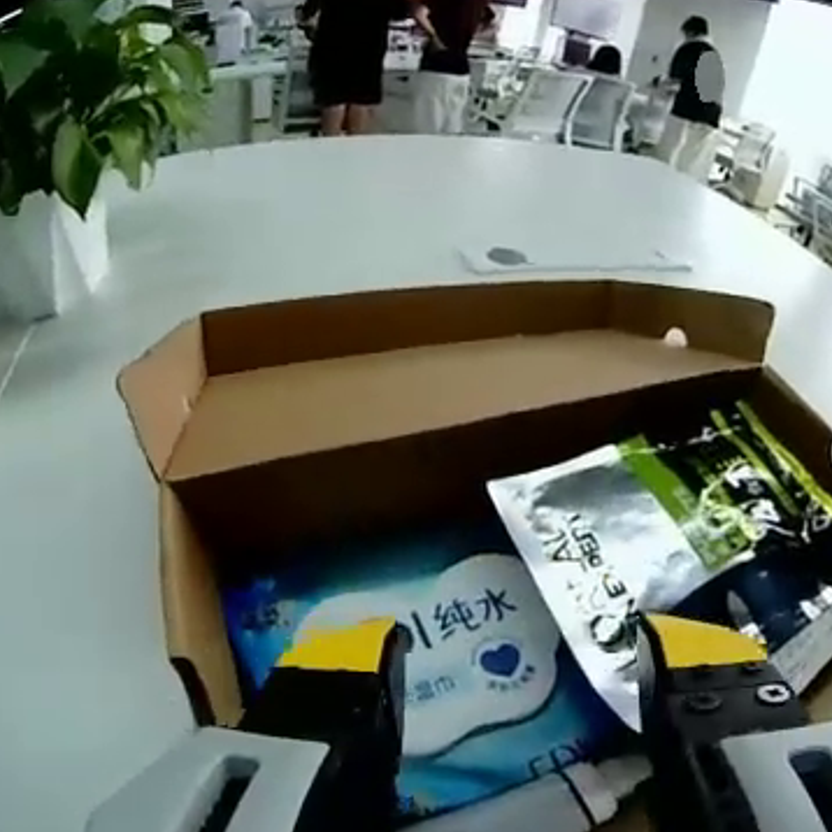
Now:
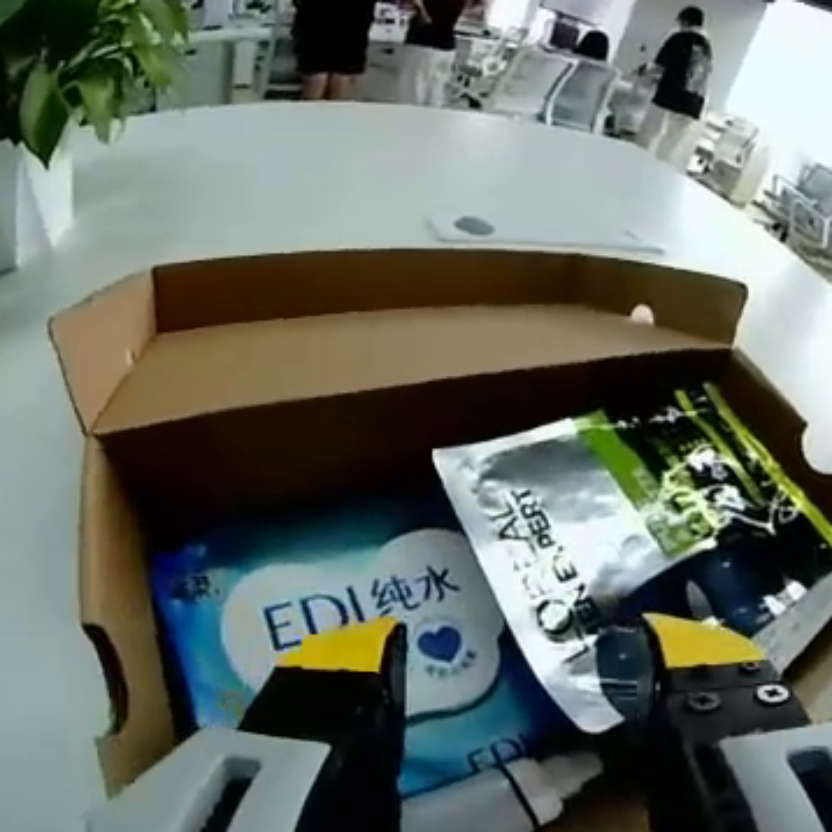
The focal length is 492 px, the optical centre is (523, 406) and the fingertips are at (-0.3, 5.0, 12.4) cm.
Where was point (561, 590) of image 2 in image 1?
[612, 605]
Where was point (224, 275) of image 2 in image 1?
[271, 319]
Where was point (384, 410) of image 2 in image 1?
[441, 447]
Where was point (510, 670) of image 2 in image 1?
[567, 681]
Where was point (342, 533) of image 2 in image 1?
[404, 562]
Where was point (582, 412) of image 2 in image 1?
[623, 438]
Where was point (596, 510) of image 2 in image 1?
[640, 529]
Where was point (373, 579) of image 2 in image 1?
[435, 604]
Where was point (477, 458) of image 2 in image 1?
[529, 487]
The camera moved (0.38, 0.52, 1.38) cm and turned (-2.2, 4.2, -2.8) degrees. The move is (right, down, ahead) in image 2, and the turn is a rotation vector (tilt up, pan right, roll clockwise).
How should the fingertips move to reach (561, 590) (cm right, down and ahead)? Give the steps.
In image 1: (612, 605)
Lens distortion: small
Without the rotation = (612, 605) rotated by (2.2, -4.2, 2.8) degrees = (565, 585)
Shift in y = 585 - 590 = -5 px, too small to triangulate
Depth ≈ 15.5 cm
Right of the camera ≈ 1.2 cm
Down from the camera ≈ 6.1 cm
Offset = (right, down, depth) - fingertips = (1.2, 6.1, 15.5) - (-0.3, 5.0, 12.4) = (1.5, 1.1, 3.1) cm
Between the fingers? no
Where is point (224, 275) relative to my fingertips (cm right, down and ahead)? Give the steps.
In image 1: (271, 319)
Lens distortion: too large to triangulate
Depth ≈ 23.8 cm
Right of the camera ≈ -17.3 cm
Down from the camera ≈ -7.6 cm
Offset = (right, down, depth) - fingertips = (-17.3, -7.6, 23.8) - (-0.3, 5.0, 12.4) = (-17.0, -12.6, 11.4) cm
Between the fingers? no
